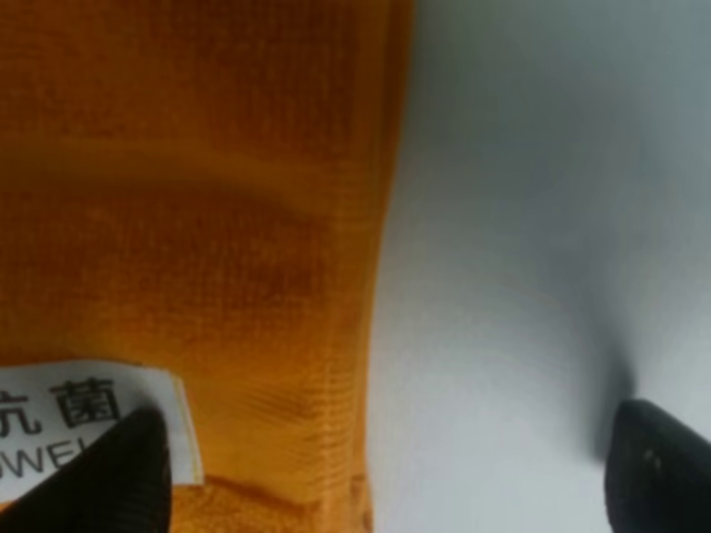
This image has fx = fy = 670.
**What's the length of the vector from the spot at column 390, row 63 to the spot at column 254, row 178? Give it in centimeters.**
approx 2.9 cm

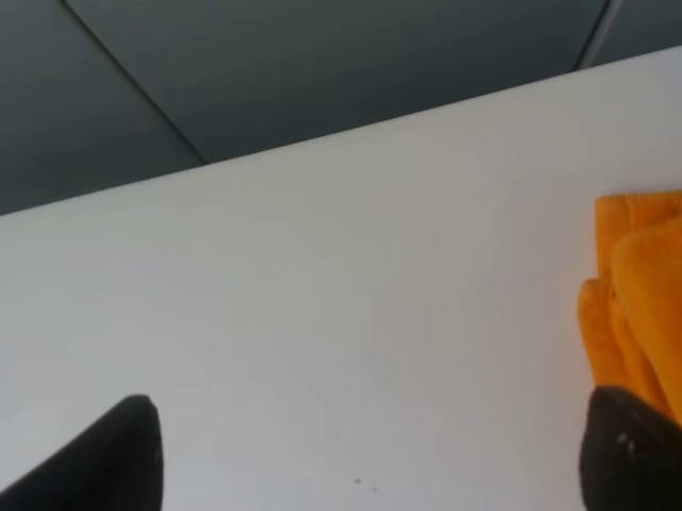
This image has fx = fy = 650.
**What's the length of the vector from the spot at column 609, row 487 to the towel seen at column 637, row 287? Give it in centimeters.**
approx 22.2 cm

